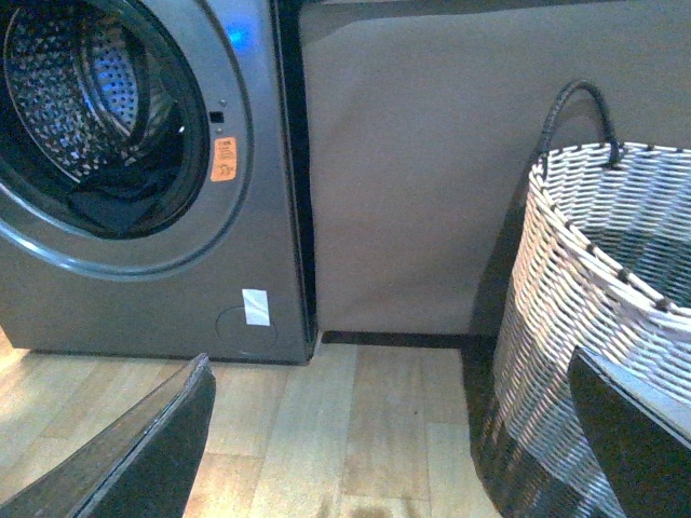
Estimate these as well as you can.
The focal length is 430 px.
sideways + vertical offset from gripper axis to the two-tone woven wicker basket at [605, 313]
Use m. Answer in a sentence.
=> To line the gripper up with the two-tone woven wicker basket at [605, 313] in its own frame, it should move 0.209 metres to the right and 0.145 metres down.
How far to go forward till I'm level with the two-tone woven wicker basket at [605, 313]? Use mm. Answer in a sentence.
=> Ignoring sideways offset, the two-tone woven wicker basket at [605, 313] is ahead of the fingertips along the tool axis by 214 millimetres.
